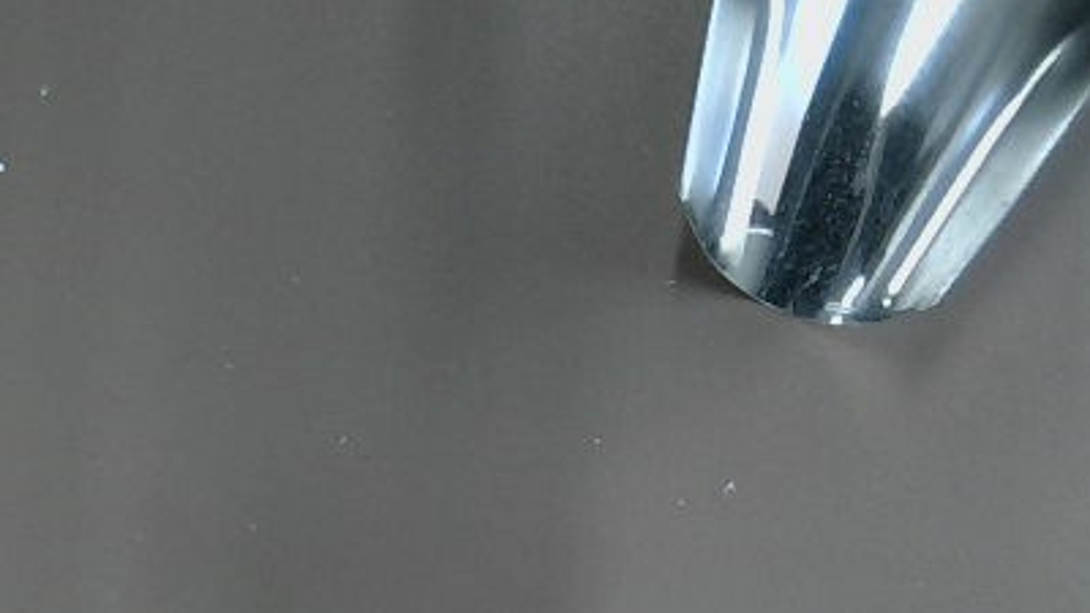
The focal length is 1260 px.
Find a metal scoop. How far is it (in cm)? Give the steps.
Pixel: (927, 6)
Endpoints: (712, 24), (1087, 99)
Size in the image = sqrt((1087 - 712)^2 + (99 - 24)^2) = 382 px
True size ≈ 8.6 cm
Depth = focal length * true size / size in the image = 1260 * 8.6 / 382 = 28.4 cm
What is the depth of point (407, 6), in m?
0.326
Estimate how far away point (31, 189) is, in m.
0.336
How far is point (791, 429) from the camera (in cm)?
31.9
